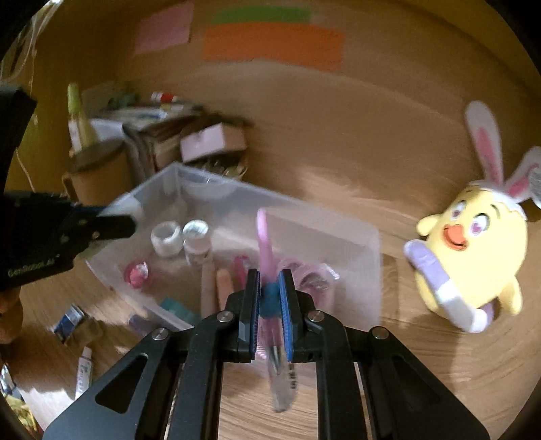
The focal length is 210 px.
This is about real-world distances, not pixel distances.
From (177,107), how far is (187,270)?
23.5 cm

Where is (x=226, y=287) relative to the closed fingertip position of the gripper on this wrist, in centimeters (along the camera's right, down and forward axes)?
(-4.0, 2.3, 6.1)

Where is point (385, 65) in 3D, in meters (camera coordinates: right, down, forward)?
(0.147, -0.196, 0.169)

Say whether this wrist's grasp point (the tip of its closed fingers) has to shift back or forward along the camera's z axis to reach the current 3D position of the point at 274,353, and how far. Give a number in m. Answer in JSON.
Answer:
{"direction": "back", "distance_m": 0.026}

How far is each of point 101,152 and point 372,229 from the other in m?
0.330

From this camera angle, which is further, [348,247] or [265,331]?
[348,247]

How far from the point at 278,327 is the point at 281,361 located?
2.2 cm

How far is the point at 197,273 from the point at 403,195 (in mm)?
302

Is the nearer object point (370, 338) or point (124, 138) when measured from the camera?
point (370, 338)

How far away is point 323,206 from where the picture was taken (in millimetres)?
329

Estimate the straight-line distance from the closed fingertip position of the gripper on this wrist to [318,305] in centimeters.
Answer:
7.7

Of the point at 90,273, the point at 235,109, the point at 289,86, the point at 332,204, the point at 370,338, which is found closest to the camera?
the point at 370,338

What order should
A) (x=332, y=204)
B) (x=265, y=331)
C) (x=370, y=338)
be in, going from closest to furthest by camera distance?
(x=370, y=338), (x=265, y=331), (x=332, y=204)

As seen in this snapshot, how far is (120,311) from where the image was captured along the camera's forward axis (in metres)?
0.169

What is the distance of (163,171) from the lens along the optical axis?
0.748ft

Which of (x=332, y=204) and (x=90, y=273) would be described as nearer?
(x=90, y=273)

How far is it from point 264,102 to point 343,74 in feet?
0.387

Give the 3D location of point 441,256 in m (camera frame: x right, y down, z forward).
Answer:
(0.196, 0.035, 0.170)

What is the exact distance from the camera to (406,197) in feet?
0.864

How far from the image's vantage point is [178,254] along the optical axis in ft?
0.774

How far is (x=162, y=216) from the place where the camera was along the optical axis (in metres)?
0.248

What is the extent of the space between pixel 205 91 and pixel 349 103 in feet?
0.719

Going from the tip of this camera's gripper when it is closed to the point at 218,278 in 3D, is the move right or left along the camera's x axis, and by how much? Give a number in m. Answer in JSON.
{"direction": "left", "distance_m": 0.049}

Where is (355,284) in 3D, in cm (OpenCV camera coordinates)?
(9.4, 6.3, 20.1)

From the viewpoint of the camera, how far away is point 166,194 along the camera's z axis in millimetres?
246

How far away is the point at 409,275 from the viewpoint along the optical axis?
24.7cm

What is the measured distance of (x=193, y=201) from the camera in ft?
0.885
